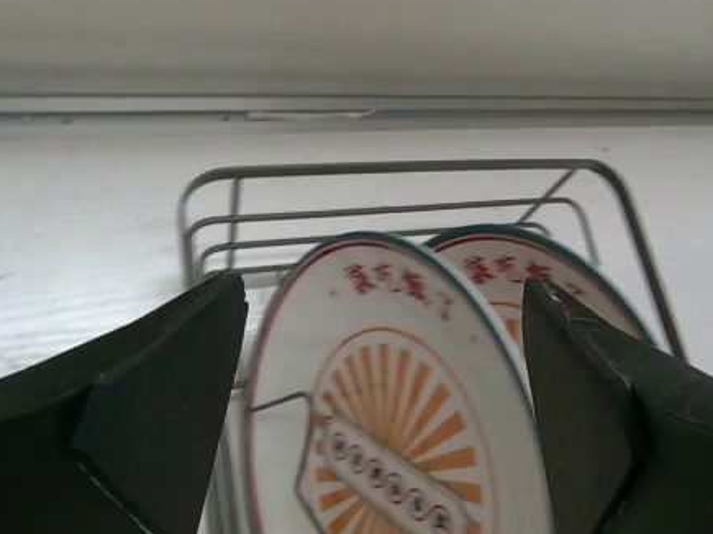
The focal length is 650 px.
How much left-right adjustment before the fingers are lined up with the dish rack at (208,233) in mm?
left 110
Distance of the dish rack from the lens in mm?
379
